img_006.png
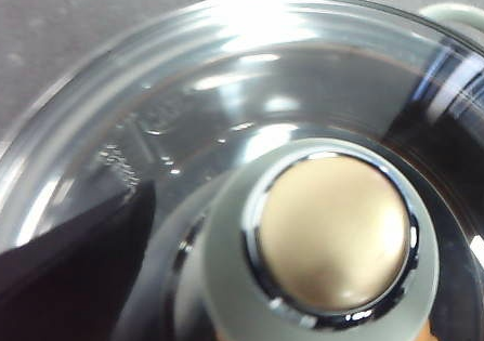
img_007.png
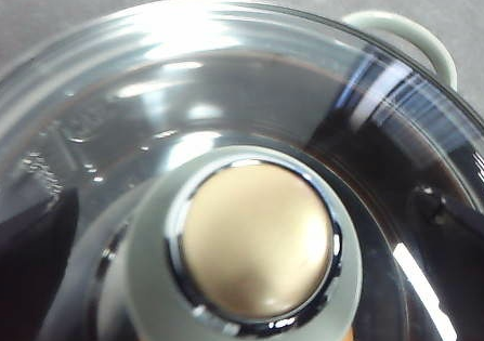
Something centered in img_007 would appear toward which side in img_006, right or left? right
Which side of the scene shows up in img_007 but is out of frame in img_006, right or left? right
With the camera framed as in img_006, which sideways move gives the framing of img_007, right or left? right
